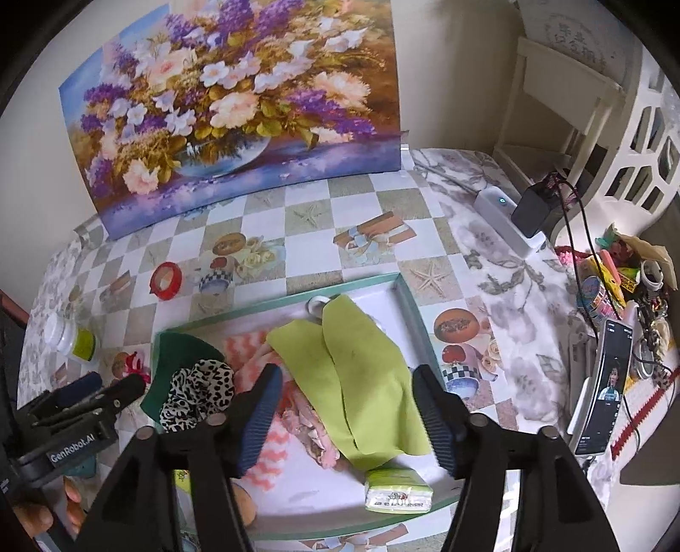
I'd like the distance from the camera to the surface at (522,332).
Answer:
25.0 cm.
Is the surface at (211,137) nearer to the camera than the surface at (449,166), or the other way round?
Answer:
The surface at (211,137).
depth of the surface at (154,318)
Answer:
29.1 cm.
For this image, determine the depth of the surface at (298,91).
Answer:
27.5 cm.
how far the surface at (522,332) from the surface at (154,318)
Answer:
47.2 cm.
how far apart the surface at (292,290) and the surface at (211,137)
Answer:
27.4 cm.
